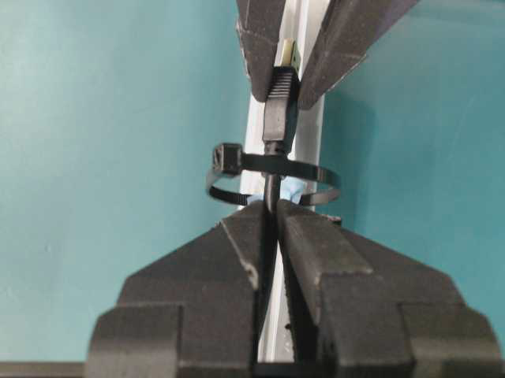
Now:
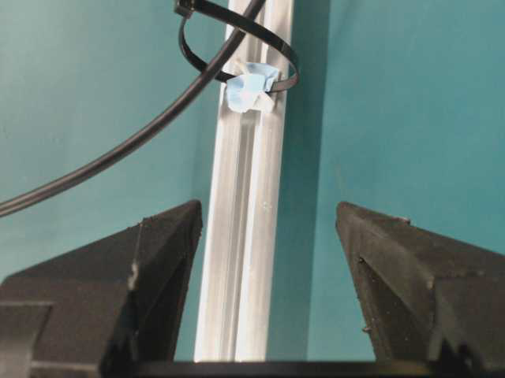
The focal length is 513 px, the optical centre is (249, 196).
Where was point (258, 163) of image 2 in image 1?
[280, 288]
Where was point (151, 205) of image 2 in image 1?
hidden
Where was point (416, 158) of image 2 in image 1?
[463, 278]
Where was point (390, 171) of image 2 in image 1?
hidden
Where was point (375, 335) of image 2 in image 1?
on the gripper
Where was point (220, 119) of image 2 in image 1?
hidden
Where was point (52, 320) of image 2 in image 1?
on the gripper
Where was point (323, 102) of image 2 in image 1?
[354, 210]
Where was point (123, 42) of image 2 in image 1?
[129, 138]
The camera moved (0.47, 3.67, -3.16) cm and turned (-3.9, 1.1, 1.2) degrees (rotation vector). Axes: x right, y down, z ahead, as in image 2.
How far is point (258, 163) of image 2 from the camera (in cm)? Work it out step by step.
Same point in image 1: (280, 288)
Lens distortion: small
With the camera's turn undone = (280, 288) rotated by (3.9, -1.1, -1.2) degrees = (271, 252)
Shift in y = 252 - 163 = 89 px
Pixels from centre = 252 - 196 = 56 px
Depth = (focal length * move down - pixels from centre * move ahead) / shift = (513 * 3.67 - 56 * (-3.16)) / 89 = (1882.71 - (-176.96)) / 89 = 2059.67 / 89 = 23.1 cm
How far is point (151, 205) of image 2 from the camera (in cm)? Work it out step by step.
Same point in image 1: hidden, so can't triangulate
Depth ≈ 24.5 cm
